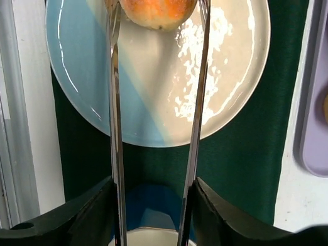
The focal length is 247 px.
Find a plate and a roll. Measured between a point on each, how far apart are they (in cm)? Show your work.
Plate: at (226, 75), depth ≈ 24.6 cm
Roll: at (155, 11), depth ≈ 17.5 cm
Gap across the image ≈ 7.3 cm
Depth gap = 24.6 - 17.5 = 7.1 cm
Total distance = √(gap across the image² + depth gap²) = √(7.3² + 7.1²) = 10.2 cm
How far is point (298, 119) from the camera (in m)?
0.278
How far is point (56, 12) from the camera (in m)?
0.221
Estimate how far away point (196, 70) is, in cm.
24.4
